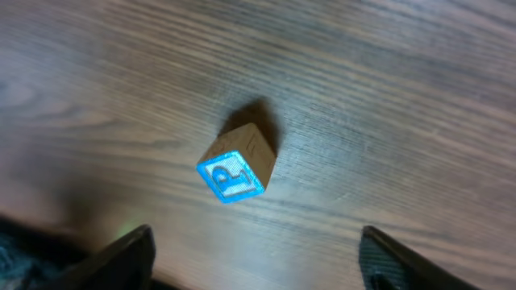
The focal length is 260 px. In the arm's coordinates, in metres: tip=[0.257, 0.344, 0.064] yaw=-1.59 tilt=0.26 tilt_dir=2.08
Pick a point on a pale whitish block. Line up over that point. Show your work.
Pale whitish block: pixel (235, 165)
Where the gripper would land: (283, 140)
Gap right in the image ~ -0.020 m
Gap up in the image ~ 0.001 m
Image right, in the arm's axes = (cos(yaw), sin(yaw)) = (cos(-1.59), sin(-1.59)) = (-0.019, -1.000)
Image up, in the arm's axes = (-sin(yaw), cos(yaw)) = (1.000, -0.019)
Move = gap right * image right + gap up * image up = -0.020 * (-0.019, -1.000) + 0.001 * (1.000, -0.019) = (0.001, 0.020) m
Goal = tip + move = (0.257, 0.344) + (0.001, 0.020) = (0.258, 0.364) m
Distance to move = sqrt(0.001**2 + 0.020**2) = 0.02002 m
Lined up to begin with (within 0.02 m)? 0.02002 >= 0.02, so no
